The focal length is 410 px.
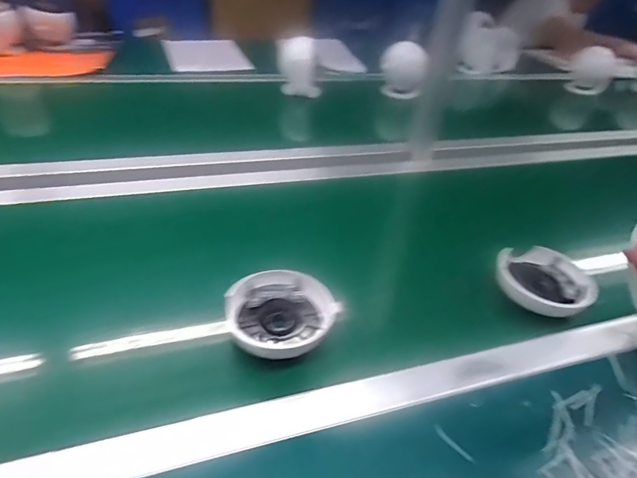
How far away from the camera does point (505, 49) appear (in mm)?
1330

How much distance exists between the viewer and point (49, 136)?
1165 mm

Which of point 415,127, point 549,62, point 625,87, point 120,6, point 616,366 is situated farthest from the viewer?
point 120,6

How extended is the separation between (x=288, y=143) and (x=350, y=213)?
0.31 metres

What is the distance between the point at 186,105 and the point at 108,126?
236 millimetres

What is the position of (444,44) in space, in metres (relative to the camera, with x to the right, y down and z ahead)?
(0.227, -0.350, 0.739)

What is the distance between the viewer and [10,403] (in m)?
0.43

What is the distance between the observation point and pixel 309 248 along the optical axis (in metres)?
1.10

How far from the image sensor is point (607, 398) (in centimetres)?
44.0

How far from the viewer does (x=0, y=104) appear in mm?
1086

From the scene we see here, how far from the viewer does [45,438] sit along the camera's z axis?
1.438 ft

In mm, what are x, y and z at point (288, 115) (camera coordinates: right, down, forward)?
(-81, -333, 1117)

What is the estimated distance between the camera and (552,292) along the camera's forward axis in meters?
0.54

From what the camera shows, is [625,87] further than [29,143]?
Yes

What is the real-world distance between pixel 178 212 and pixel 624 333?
0.96 m

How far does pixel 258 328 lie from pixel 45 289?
801mm

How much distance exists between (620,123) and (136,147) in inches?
65.19

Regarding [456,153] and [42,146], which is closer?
[456,153]

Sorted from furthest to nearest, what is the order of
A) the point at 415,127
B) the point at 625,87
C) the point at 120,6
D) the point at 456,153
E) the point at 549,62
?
the point at 120,6, the point at 549,62, the point at 625,87, the point at 456,153, the point at 415,127

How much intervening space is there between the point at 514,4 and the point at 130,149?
68.03 inches

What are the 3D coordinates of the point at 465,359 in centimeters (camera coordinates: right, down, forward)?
(17.8, 14.6, 49.3)

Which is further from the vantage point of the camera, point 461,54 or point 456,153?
point 461,54

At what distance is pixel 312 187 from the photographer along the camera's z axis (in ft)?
3.37
